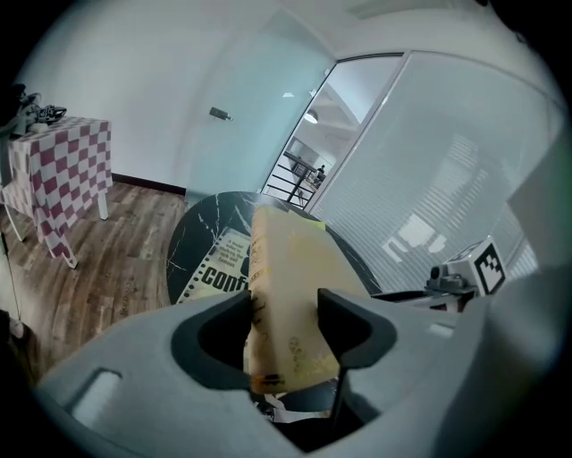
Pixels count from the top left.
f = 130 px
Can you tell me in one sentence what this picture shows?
A gripper holds a thick, pale yellow book-like object above a dark round table in a room with a wooden floor and glass panels.
Which of the tan book seen at column 289, row 287 and the point at column 256, row 140 is at the front, depth-wise? Answer in a sentence.
Weighing the tan book seen at column 289, row 287 against the point at column 256, row 140 for camera distance, the nearer is the tan book seen at column 289, row 287.
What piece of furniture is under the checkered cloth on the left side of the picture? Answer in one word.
Table
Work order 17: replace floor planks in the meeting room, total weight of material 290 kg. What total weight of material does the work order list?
The work order lists a total material weight of 290 kg.
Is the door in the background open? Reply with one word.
Yes
What's the distance to the point at column 393, row 184 from the camera position? A rough figure will do. Answer in a sentence.
The point at column 393, row 184 sits 60 centimetres from the camera.
